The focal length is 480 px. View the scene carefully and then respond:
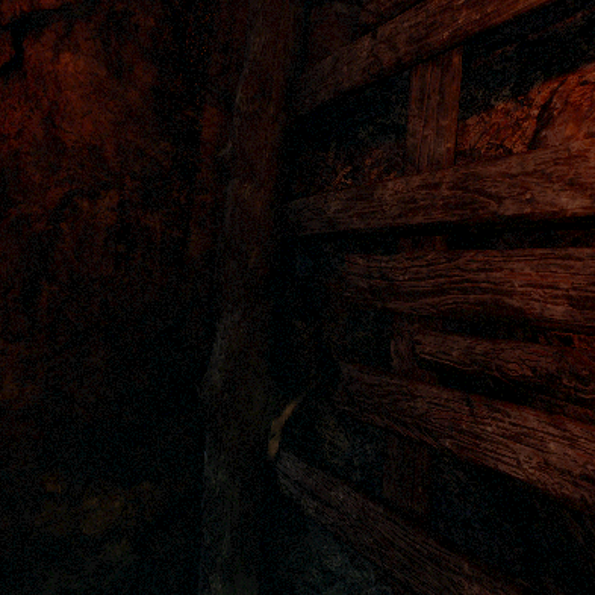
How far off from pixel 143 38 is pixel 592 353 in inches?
107

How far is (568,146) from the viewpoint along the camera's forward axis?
1.43 metres

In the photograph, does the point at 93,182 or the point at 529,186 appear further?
the point at 93,182

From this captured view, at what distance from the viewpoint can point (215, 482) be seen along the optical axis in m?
2.71

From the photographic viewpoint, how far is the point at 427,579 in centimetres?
179

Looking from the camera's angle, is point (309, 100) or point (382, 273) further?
point (309, 100)

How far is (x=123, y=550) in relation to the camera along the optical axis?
282 centimetres

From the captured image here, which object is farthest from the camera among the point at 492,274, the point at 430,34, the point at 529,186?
the point at 430,34

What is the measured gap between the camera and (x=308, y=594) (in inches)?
121

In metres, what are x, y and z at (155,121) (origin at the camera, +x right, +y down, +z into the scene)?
(-0.83, -1.03, 2.74)

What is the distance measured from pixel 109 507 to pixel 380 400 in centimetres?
176

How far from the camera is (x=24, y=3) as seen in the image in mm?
2278

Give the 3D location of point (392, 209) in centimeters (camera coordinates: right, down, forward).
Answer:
(39, -37, 200)

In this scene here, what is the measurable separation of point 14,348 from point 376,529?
193cm

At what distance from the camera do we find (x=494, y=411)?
1613mm

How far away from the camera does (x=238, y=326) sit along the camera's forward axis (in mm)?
2675

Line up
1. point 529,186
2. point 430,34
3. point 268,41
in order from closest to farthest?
1. point 529,186
2. point 430,34
3. point 268,41

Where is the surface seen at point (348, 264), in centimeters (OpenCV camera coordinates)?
(23, -16, 225)

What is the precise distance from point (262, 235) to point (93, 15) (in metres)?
1.51

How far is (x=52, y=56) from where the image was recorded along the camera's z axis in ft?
7.80

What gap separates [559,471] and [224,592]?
2011 mm

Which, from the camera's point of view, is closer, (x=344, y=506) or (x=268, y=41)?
(x=344, y=506)

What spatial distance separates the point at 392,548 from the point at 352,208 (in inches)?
55.5
